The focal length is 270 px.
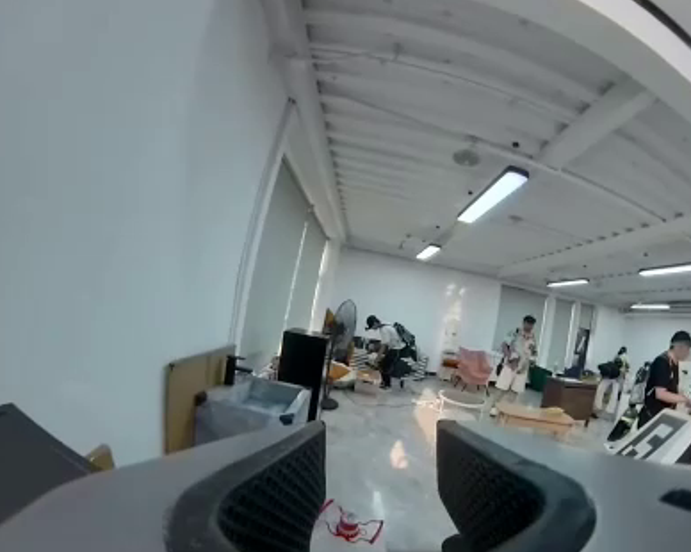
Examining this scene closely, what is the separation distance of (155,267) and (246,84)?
1000 mm

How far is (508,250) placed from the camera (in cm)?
442.8

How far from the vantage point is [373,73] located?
1621 millimetres

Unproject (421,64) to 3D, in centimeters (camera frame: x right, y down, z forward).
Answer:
(43.1, -133.7, 141.3)

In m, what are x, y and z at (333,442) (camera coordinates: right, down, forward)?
(-0.153, 1.678, 2.431)

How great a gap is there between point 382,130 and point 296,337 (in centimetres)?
199.2

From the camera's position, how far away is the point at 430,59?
137.3cm

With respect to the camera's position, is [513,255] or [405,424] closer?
[405,424]

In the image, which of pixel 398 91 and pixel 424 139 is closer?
pixel 398 91

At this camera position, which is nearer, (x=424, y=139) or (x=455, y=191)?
(x=424, y=139)

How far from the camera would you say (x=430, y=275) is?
4.83 meters

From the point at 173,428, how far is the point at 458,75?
251.0 centimetres

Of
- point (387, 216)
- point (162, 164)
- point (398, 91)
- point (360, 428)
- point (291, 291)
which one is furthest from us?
point (387, 216)

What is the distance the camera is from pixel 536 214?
113.81 inches

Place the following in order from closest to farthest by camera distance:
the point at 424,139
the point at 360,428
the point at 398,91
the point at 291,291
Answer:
the point at 398,91 < the point at 424,139 < the point at 360,428 < the point at 291,291

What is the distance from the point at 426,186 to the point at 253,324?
8.109ft

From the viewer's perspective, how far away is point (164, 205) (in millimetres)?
916

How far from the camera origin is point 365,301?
4.95 m

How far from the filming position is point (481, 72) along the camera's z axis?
4.339ft

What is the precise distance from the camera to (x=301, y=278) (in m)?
3.93

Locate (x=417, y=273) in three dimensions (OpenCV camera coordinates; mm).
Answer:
(1340, -60, 4869)

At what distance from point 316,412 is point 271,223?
1784 mm

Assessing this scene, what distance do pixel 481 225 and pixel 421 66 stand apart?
2893 mm
